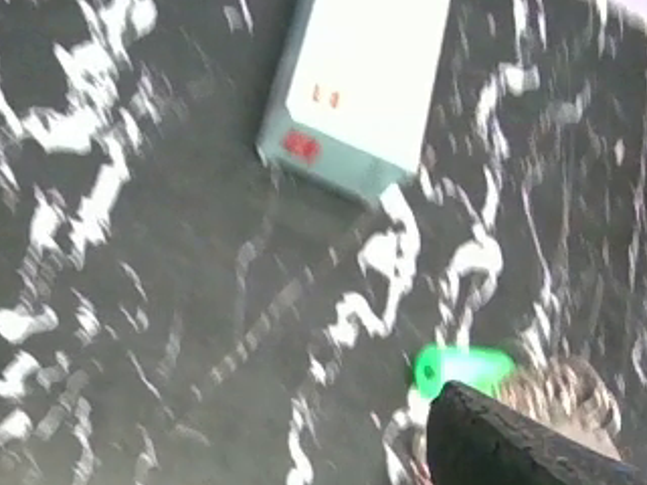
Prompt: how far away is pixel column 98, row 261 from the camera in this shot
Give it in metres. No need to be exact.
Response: Its depth is about 0.31 metres.

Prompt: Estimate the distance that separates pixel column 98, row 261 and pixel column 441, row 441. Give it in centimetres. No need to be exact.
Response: Straight line: 19 centimetres.

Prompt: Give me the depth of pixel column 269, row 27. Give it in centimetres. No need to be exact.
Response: It's 38 centimetres away.

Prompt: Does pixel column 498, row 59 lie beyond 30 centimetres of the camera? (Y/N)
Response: Y

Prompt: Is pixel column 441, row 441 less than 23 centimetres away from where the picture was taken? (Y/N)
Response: Y

